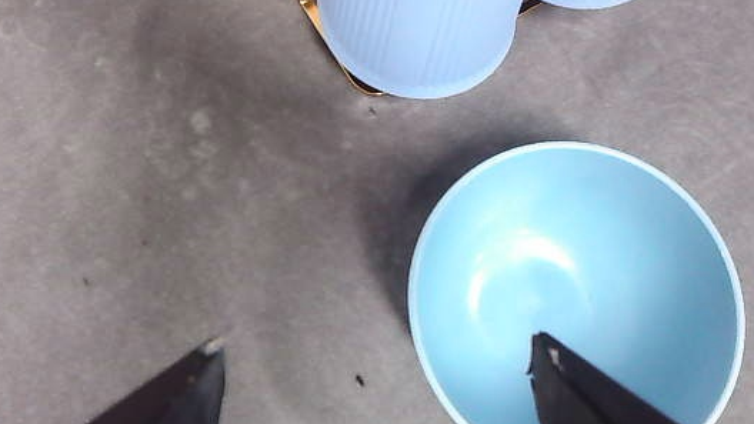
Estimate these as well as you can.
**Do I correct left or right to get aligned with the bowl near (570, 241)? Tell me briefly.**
Right!

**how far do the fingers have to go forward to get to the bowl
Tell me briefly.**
Roughly 6.1 inches ahead of the tips.

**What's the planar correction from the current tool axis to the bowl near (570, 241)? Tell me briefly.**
Move 3.3 inches right and 1.8 inches down.

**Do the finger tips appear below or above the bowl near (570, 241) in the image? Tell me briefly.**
The finger tips appear below the bowl near (570, 241) in the image.

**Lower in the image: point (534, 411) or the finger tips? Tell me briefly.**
In the image, point (534, 411) appears lower than the finger tips.

